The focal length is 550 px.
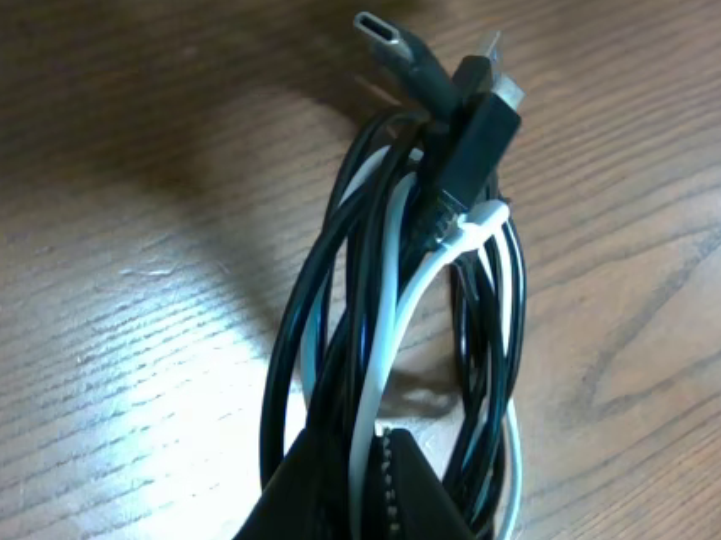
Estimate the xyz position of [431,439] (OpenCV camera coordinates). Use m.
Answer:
(0.026, 0.062, 0.202)

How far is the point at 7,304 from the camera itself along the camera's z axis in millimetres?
143

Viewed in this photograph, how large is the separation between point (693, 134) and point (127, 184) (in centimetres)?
20.9

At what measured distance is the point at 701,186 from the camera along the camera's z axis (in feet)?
0.735

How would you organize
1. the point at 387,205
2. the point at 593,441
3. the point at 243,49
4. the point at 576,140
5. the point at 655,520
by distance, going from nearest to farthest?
1. the point at 387,205
2. the point at 243,49
3. the point at 576,140
4. the point at 593,441
5. the point at 655,520

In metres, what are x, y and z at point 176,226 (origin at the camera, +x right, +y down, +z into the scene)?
(-0.052, -0.012, 0.154)

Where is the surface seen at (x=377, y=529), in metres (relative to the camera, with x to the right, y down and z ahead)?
(0.002, 0.036, 0.076)

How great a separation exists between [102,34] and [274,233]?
0.224ft

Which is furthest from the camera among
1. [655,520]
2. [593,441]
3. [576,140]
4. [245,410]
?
[655,520]

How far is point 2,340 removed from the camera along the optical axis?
0.144 metres

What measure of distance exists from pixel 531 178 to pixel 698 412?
0.500 ft

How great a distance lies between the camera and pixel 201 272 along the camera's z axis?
0.522 feet

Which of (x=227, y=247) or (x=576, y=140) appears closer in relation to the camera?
(x=227, y=247)

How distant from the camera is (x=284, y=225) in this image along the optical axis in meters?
0.165

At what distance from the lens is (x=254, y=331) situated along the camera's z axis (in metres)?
0.169

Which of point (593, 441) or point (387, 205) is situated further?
point (593, 441)

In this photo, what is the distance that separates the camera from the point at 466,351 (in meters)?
0.187

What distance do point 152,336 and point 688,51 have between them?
0.216m

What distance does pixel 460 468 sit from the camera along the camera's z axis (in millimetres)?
159

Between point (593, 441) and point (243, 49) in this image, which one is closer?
point (243, 49)

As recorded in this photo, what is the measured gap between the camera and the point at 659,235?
0.221 metres

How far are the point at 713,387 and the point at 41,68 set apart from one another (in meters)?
0.291

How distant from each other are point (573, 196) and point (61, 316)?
0.173 m
